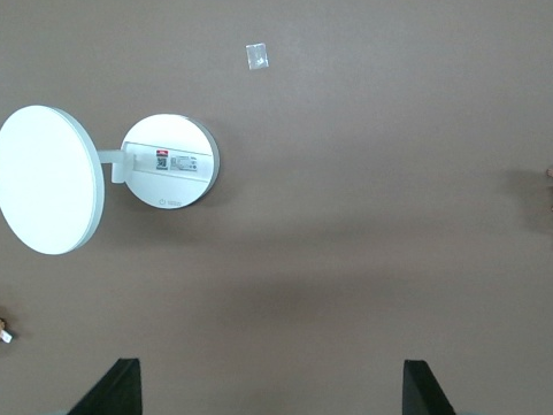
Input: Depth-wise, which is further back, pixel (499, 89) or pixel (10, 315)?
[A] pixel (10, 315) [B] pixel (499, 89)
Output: [A]
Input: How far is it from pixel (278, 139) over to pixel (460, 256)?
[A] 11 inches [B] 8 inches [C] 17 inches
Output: [A]
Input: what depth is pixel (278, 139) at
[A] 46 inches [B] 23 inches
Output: [B]
